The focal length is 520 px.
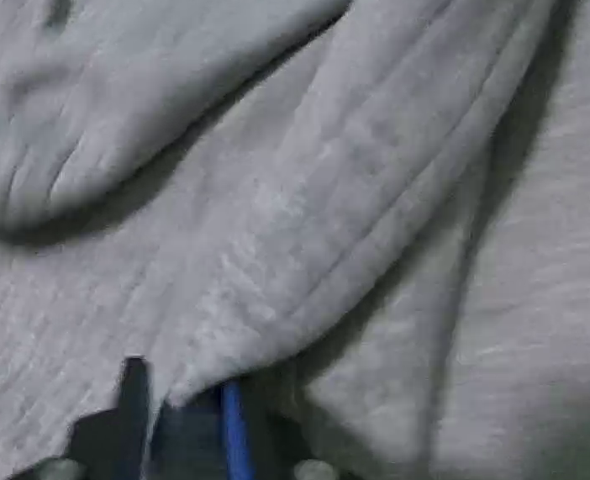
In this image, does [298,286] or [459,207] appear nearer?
[298,286]

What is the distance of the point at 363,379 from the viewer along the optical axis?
0.140 m

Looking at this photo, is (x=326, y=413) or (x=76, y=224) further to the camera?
(x=76, y=224)

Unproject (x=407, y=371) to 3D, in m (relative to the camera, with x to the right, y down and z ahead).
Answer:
(0.032, 0.036, 0.139)

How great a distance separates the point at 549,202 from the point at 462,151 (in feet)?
0.131

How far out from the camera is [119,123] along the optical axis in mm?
199

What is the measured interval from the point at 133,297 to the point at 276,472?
132mm

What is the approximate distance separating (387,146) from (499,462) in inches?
3.66

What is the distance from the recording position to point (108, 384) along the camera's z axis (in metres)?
0.183

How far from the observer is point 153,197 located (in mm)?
204

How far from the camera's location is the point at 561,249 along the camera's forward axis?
0.145 metres

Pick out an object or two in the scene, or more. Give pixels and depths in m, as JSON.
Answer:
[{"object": "sweatshirt", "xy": [229, 45], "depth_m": 0.197}]

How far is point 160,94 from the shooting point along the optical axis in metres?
0.196

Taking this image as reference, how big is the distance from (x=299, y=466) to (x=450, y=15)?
4.72 inches

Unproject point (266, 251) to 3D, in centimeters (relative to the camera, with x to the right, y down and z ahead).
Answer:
(-0.7, 0.3, 12.6)

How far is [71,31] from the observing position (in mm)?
264

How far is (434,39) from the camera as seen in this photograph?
132 millimetres

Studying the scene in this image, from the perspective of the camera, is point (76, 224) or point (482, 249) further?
point (76, 224)
